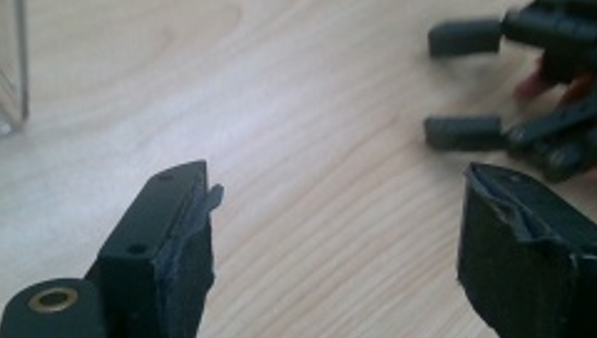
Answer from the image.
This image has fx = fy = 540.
**Give me the range from the camera to pixel 165,147. Use cm. Answer in JSON.**
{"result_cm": 24.5}

**is pixel 560,33 behind pixel 240,190 depth-wise
Answer in JSON.**
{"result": true}

**Find the distance between pixel 105,172 and the camera. Use cm. Answer in JSON.**
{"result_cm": 22.9}

**Which of pixel 342,331 and pixel 38,259 is at the greater distance from the camera? Answer in JSON.**
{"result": "pixel 342,331"}

**distance camera pixel 232,269
Use cm. Answer in JSON.**
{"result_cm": 23.7}

